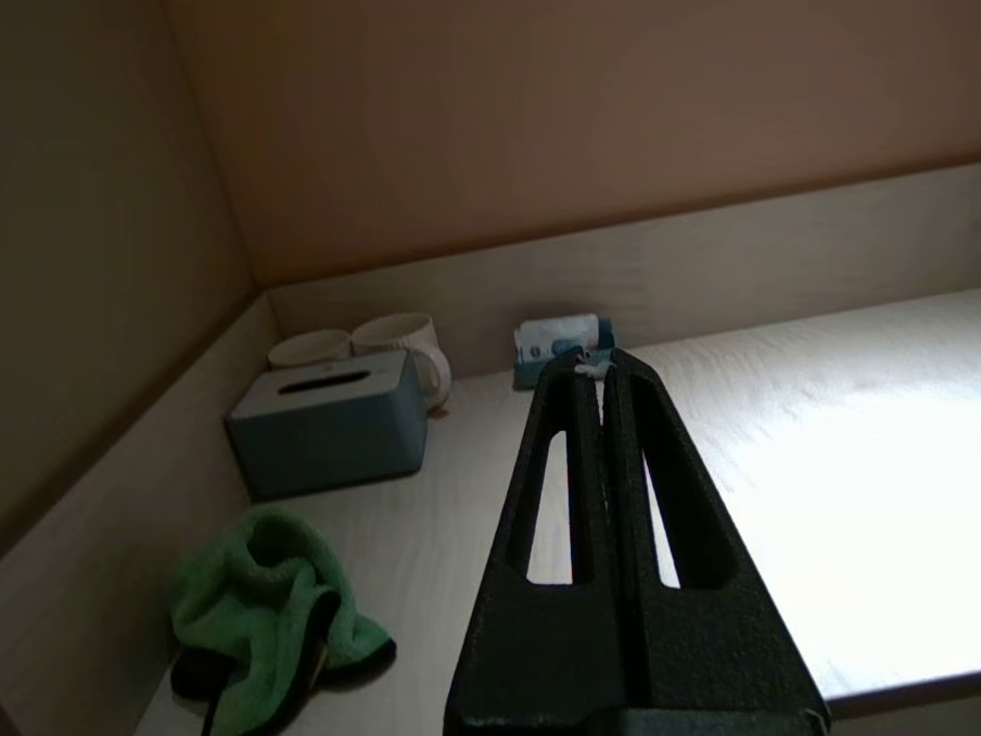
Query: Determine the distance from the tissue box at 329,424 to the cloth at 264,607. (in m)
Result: 0.207 metres.
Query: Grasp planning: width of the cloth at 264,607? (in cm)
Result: 13.7 centimetres.
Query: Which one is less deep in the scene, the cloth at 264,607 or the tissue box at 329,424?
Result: The cloth.
